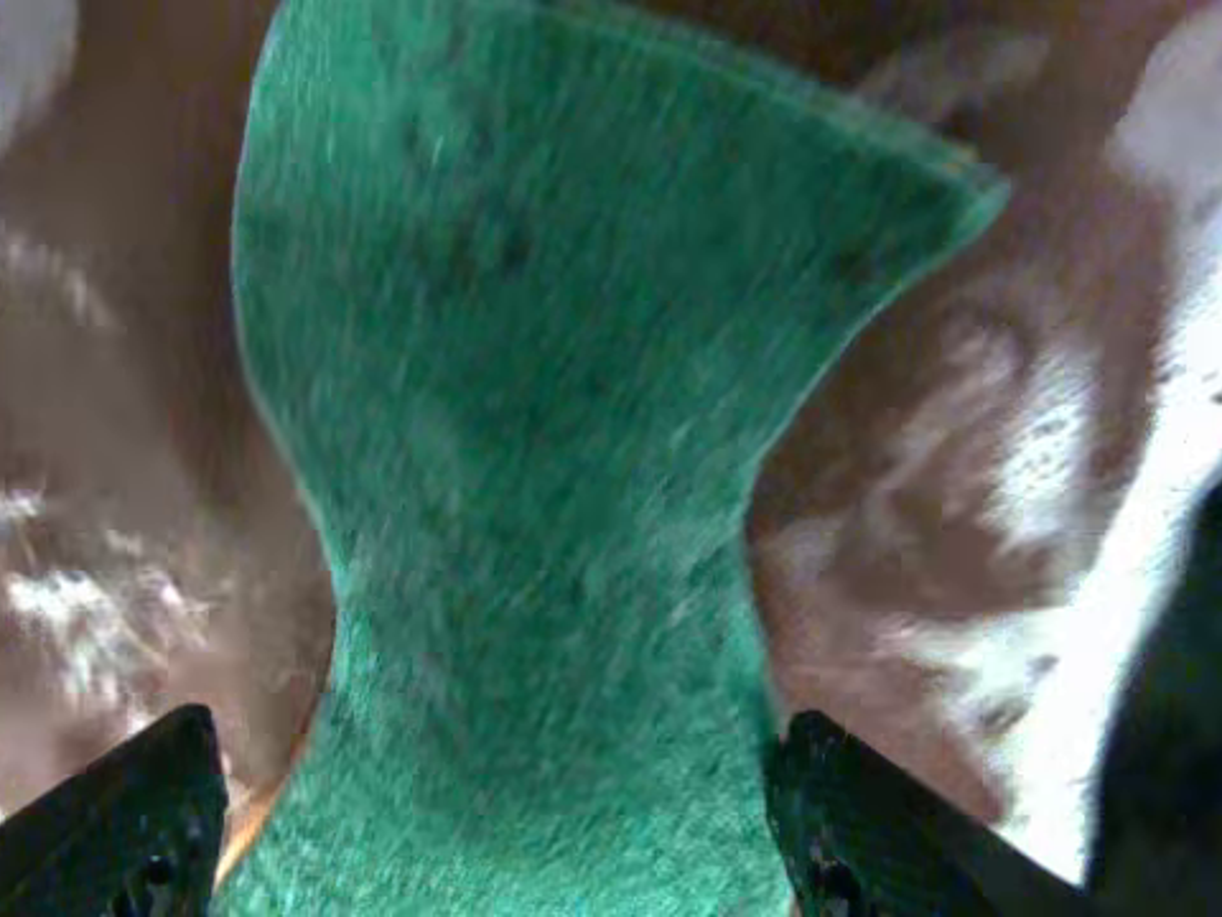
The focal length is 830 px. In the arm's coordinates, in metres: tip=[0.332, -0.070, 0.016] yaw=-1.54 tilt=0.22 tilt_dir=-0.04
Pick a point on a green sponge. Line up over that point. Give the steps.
Green sponge: at (533, 485)
Where the gripper would land: (492, 710)
Offset right in the image ≈ 0.004 m
Offset up in the image ≈ 0.029 m
Image right, in the arm's axes = (cos(yaw), sin(yaw)) = (cos(-1.54), sin(-1.54)) = (0.031, -1.000)
Image up, in the arm's axes = (-sin(yaw), cos(yaw)) = (1.000, 0.031)
Move = offset right × image right + offset up × image up = 0.004 × (0.031, -1.000) + 0.029 × (1.000, 0.031) = (0.029, -0.003) m
Target = tip + move = (0.332, -0.070) + (0.029, -0.003) = (0.361, -0.073) m
Distance to move = √(0.029² + (-0.003)²) = 0.029 m
Lined up already (within 0.02 m)? 0.029 ≥ 0.02, so no
